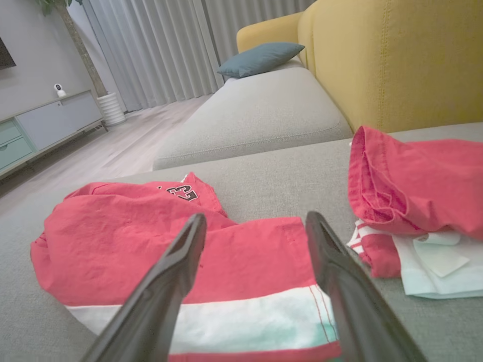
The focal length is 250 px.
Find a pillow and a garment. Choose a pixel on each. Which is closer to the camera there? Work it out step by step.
Pillow: pixel (255, 62), depth ≈ 153.3 cm
Garment: pixel (255, 314), depth ≈ 16.8 cm
Compare the depths: 16.8 < 153.3
Answer: garment
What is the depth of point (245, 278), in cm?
19.1
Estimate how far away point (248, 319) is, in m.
0.165
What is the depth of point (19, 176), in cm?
218.1
